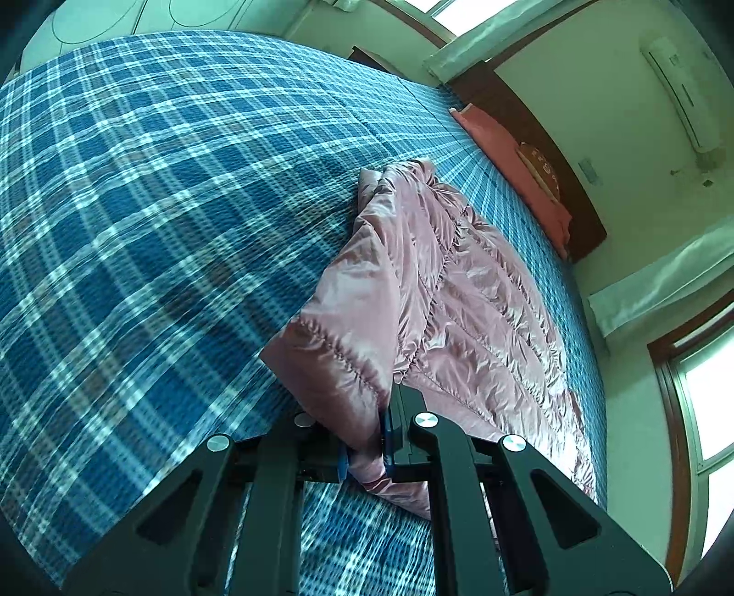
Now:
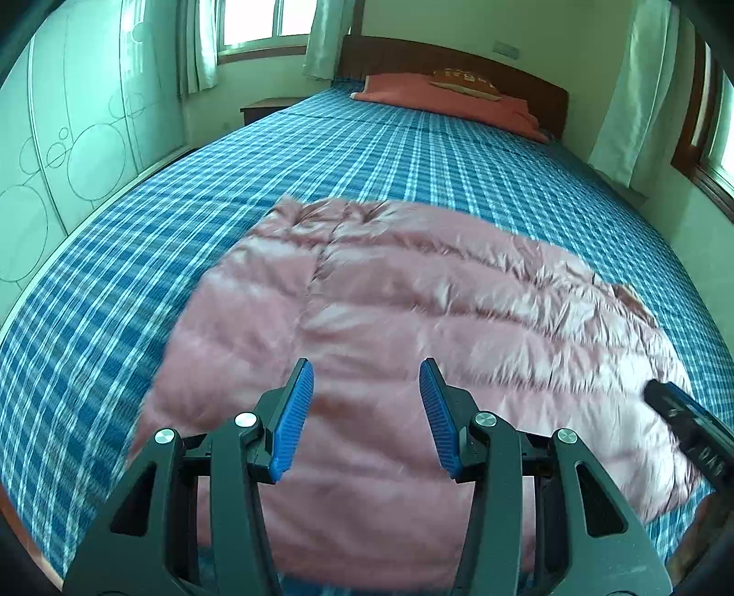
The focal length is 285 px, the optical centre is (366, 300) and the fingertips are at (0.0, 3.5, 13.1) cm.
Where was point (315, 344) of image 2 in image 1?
[448, 294]
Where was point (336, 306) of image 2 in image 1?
[465, 277]
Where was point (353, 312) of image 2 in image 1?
[473, 289]
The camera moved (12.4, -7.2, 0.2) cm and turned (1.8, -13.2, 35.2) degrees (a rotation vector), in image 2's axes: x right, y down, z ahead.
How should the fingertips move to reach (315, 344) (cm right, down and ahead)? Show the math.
In image 1: (448, 294)
Lens distortion: small
Corrected for the turn = (448, 294) rotated by (-1.8, 13.2, -35.2) degrees = (503, 231)
Parallax in x = 503 - 315 = 188 px
Pixels from centre = 503 - 366 = 137 px
Depth = (focal length * move right - pixels from centre * move ahead) / parallax = (285 * 12.4 - 137 * 0.2) / 188 = (3534 - 27.4) / 188 = 3506.6 / 188 = 18.7 cm
Right of the camera = (x - centre x) * depth / focal length = (315 - 366) * 18.7 / 285 = -3.3 cm
Down from the camera = (y - centre y) * depth / focal length = (344 - 300) * 18.7 / 285 = 2.9 cm
Offset = (right, down, depth) - fingertips = (-3.3, 2.9, 18.7) - (0.0, 3.5, 13.1) = (-3.3, -0.6, 5.6) cm
Would the fingertips close on that exact spot? no
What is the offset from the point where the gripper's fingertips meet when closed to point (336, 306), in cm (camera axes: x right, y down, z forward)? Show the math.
In image 1: (465, 277)
Lens distortion: small
Corrected for the turn = (465, 277) rotated by (-1.8, 13.2, -35.2) degrees = (508, 205)
Parallax in x = 508 - 336 = 172 px
Pixels from centre = 508 - 366 = 142 px
Depth = (focal length * move right - pixels from centre * move ahead) / parallax = (285 * 12.4 - 142 * 0.2) / 172 = (3534 - 28.4) / 172 = 3505.6 / 172 = 20.4 cm
Right of the camera = (x - centre x) * depth / focal length = (336 - 366) * 20.4 / 285 = -2.1 cm
Down from the camera = (y - centre y) * depth / focal length = (306 - 300) * 20.4 / 285 = 0.4 cm
Offset = (right, down, depth) - fingertips = (-2.1, 0.4, 20.4) - (0.0, 3.5, 13.1) = (-2.1, -3.1, 7.3) cm
Would the fingertips close on that exact spot? no
